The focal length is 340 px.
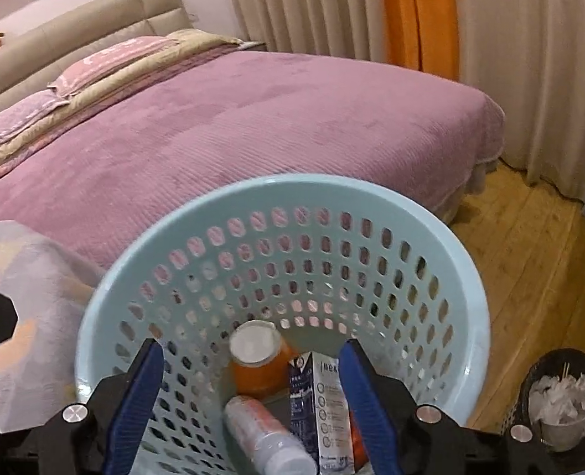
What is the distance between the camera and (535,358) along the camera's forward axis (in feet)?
2.499

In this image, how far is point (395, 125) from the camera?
0.722m

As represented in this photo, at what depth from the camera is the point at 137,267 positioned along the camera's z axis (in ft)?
0.828

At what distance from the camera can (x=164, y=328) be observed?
27.7cm

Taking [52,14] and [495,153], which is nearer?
[495,153]

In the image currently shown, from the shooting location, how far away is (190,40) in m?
1.568

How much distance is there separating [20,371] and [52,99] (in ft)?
5.316

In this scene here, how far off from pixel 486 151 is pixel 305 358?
3.213 feet

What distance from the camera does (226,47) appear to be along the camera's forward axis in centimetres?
165.4

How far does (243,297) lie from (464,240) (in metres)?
1.027

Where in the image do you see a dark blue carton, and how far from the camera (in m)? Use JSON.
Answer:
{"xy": [319, 414], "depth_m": 0.284}

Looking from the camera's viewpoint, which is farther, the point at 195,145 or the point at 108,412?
the point at 195,145

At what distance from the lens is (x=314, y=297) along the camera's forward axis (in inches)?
14.27

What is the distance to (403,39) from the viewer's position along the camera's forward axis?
1.474 metres

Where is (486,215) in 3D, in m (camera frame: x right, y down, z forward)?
(0.775, -0.101, 1.203)

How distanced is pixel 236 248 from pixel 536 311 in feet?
3.387

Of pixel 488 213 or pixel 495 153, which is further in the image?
pixel 488 213

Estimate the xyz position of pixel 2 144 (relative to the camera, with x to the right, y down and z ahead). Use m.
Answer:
(-1.314, -0.475, 1.107)

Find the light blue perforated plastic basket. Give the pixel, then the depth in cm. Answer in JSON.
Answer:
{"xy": [443, 259], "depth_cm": 21.0}

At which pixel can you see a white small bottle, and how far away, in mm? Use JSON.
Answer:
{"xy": [274, 442], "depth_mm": 246}
